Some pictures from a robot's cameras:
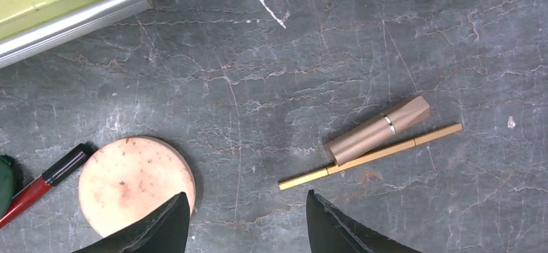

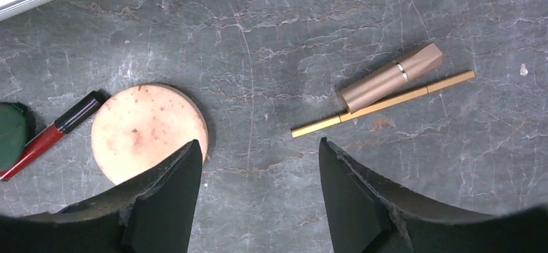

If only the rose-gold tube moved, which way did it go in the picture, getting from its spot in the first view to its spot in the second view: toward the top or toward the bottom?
toward the top
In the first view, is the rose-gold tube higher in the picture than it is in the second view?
no
